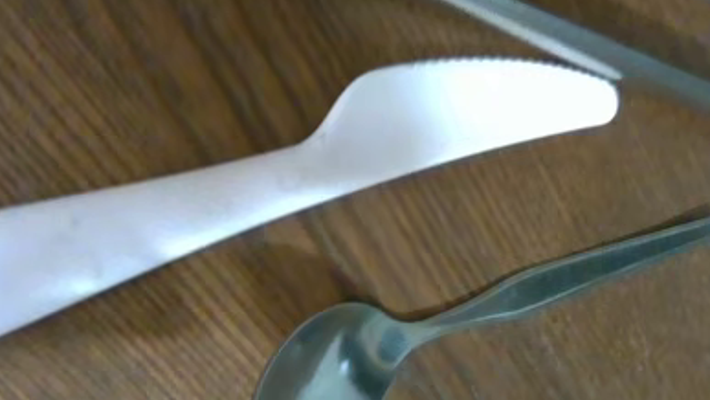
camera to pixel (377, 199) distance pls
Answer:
It's roughly 5.1 in from the lens.
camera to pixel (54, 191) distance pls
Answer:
It's roughly 4.3 in from the lens.
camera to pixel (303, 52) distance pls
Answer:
It's roughly 4.9 in from the lens.
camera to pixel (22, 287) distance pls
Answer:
It's roughly 4.1 in from the lens.
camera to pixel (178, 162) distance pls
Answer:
It's roughly 4.6 in from the lens.
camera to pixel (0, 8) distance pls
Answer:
It's roughly 4.2 in from the lens.
